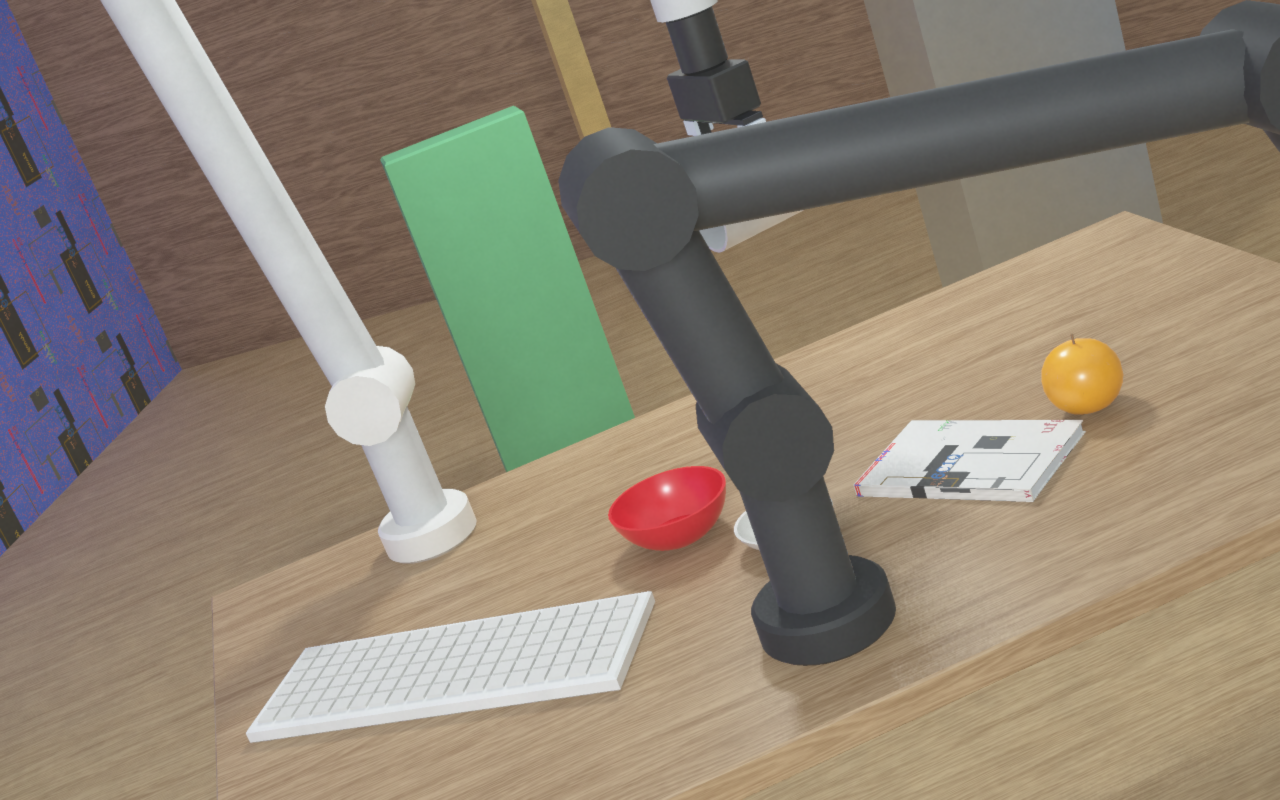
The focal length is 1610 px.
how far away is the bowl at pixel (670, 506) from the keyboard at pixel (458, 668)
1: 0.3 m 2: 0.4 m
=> 1
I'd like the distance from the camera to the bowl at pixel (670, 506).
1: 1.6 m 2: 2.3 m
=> 1
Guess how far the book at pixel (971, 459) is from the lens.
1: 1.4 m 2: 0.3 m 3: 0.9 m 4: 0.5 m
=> 1
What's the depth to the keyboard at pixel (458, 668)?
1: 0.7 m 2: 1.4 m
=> 2
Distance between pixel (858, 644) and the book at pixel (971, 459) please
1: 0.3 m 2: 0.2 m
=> 1
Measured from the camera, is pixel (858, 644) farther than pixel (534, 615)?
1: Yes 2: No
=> 2
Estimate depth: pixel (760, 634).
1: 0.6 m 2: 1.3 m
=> 2
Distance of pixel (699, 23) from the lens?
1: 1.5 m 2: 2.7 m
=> 1
